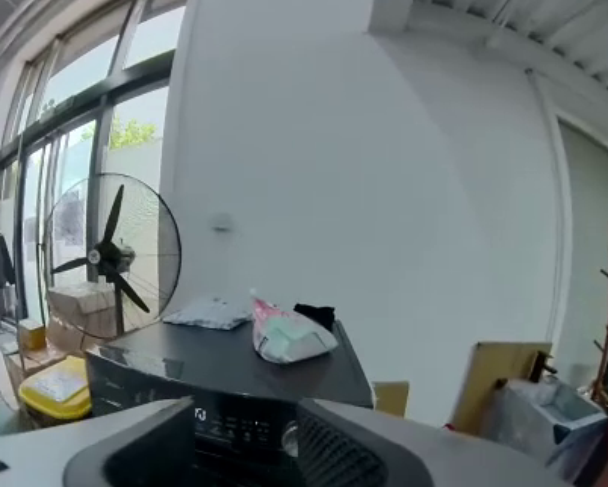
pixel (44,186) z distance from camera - 156.6 centimeters
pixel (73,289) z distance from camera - 104.4 centimeters
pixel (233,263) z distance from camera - 114.0 centimeters
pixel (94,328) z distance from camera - 98.1 centimeters
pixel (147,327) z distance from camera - 53.4 centimeters
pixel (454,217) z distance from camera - 113.2 centimeters
